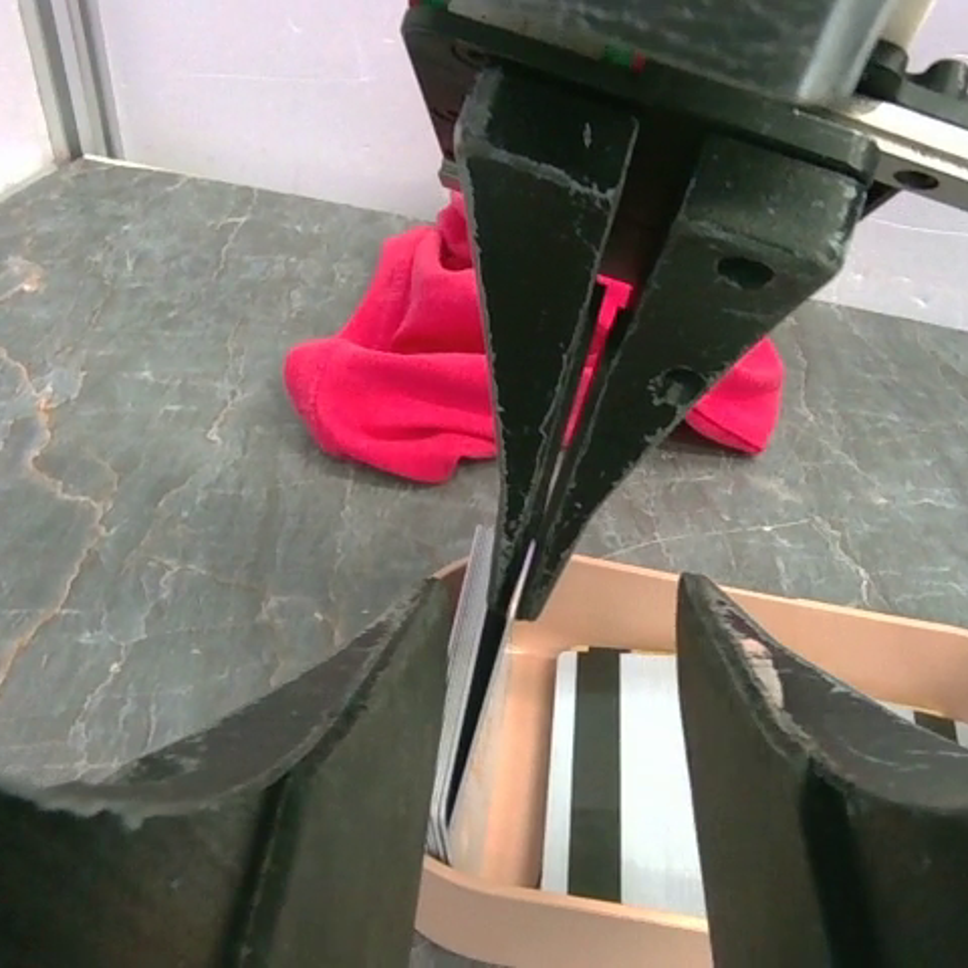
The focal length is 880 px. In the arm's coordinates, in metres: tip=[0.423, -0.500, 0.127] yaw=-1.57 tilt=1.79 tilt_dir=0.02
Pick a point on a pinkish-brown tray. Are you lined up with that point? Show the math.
Pinkish-brown tray: pixel (922, 664)
Where the gripper would land, going straight down: (559, 595)
Gap right in the picture ≈ 0.115 m
Gap up in the picture ≈ 0.065 m (measured parallel to the ground, though from here the point appears below the landing spot)
Picture right, in the arm's axes = (cos(yaw), sin(yaw)) = (cos(-1.57), sin(-1.57)) = (0.001, -1.000)
Picture up, in the arm's axes = (-sin(yaw), cos(yaw)) = (1.000, 0.001)
Move = gap right * picture right + gap up * picture up = 0.115 * (0.001, -1.000) + 0.065 * (1.000, 0.001) = (0.065, -0.115) m
Target = tip + move = (0.423, -0.500) + (0.065, -0.115) = (0.488, -0.615) m
Length of the move = sqrt(0.065^2 + (-0.115)^2) = 0.132 m
Lined up (within 0.02 m)? 0.132 >= 0.02, so no
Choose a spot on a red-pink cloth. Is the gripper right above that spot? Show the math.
Red-pink cloth: pixel (388, 384)
Where the gripper would land, going straight down: (559, 595)
Gap right in the picture ≈ -0.059 m
Gap up in the picture ≈ 0.177 m
Picture right, in the arm's axes = (cos(yaw), sin(yaw)) = (cos(-1.57), sin(-1.57)) = (0.001, -1.000)
Picture up, in the arm's axes = (-sin(yaw), cos(yaw)) = (1.000, 0.001)
Move = gap right * picture right + gap up * picture up = -0.059 * (0.001, -1.000) + 0.177 * (1.000, 0.001) = (0.177, 0.059) m
Target = tip + move = (0.423, -0.500) + (0.177, 0.059) = (0.600, -0.441) m
Length of the move = sqrt(0.177^2 + 0.059^2) = 0.187 m
Lined up (within 0.02 m)? 0.187 >= 0.02, so no
